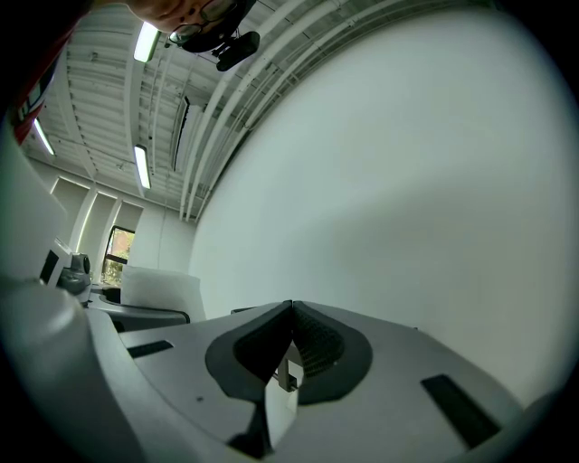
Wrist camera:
Give the depth of the point at <352, 132> relative to the camera.
A) 26 centimetres
B) 47 centimetres
C) 14 centimetres
-> A) 26 centimetres
Am I right that the point at <177, 174> is closer to the camera than the point at <245, 155>, or not?
A) No
B) Yes
-> A) No
i need the depth for the point at <404, 195>
A) 8 centimetres
B) 16 centimetres
C) 4 centimetres
-> B) 16 centimetres
Along the viewing direction, how far away is the point at <275, 113>?
A) 49 centimetres
B) 88 centimetres
-> B) 88 centimetres
I'd like the distance from the camera to the point at <403, 181>.
A) 16 centimetres
B) 8 centimetres
-> A) 16 centimetres
How far does the camera sit from the point at <331, 288>?
A) 21 centimetres
B) 10 centimetres
C) 31 centimetres
D) 14 centimetres
-> A) 21 centimetres
How far off is the point at <275, 113> from the point at <331, 288>?
A) 124 centimetres
B) 523 centimetres
C) 255 centimetres
D) 1074 centimetres
-> A) 124 centimetres
